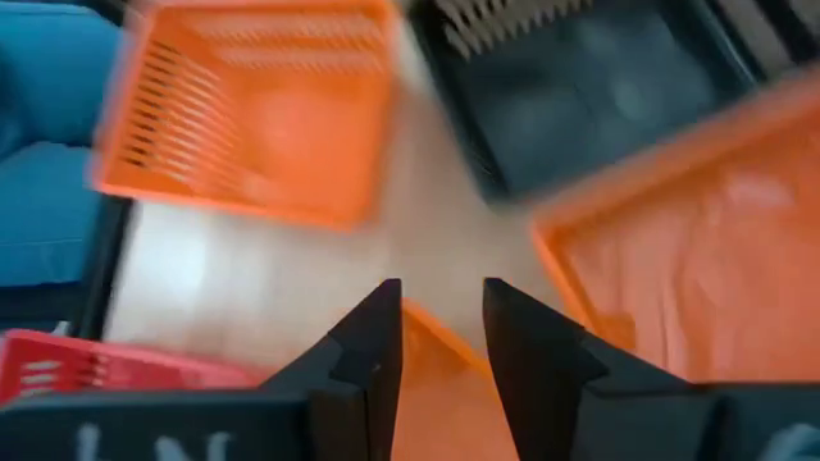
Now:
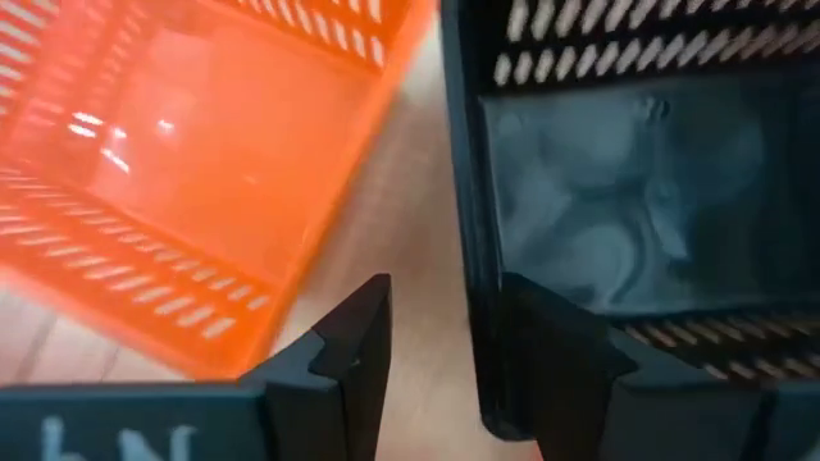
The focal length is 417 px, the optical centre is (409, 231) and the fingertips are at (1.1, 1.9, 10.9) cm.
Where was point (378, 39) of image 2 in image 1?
[375, 56]
